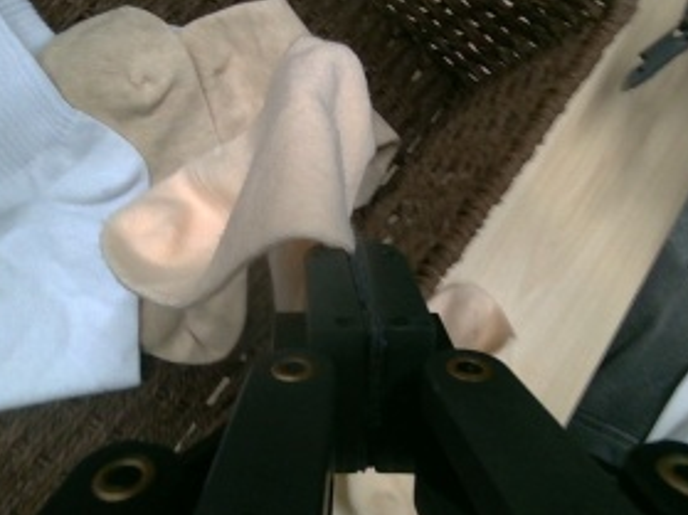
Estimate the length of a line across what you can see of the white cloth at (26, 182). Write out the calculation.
True size ~ 17.8 cm
Endpoints: (23, 404), (29, 5)
Size in the image = sqrt((29 - 23)**2 + (404 - 5)**2) = 399 px
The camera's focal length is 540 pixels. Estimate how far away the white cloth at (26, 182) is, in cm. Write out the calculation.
Depth = focal length * true size / size in the image = 540 * 17.8 / 399 = 24.1 cm
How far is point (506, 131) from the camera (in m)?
0.211
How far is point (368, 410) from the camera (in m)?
0.081
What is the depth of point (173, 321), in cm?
24.9
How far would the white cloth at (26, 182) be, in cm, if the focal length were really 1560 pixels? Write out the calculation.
Depth = focal length * true size / size in the image = 1560 * 17.8 / 399 = 69.6 cm
